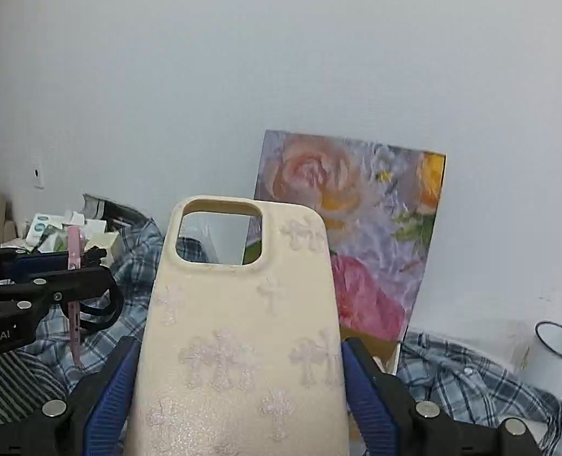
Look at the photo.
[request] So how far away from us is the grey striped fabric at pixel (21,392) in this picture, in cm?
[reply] Maybe 26.0 cm.
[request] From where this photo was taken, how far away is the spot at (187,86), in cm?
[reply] 61.4 cm from the camera.
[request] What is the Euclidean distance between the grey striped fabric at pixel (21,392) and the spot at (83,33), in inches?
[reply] About 35.2 in, straight-line.
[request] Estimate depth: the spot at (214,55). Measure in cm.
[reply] Approximately 57.5 cm.
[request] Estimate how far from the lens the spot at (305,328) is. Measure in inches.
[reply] Somewhere near 4.5 in.
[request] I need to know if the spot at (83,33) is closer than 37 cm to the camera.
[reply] No.
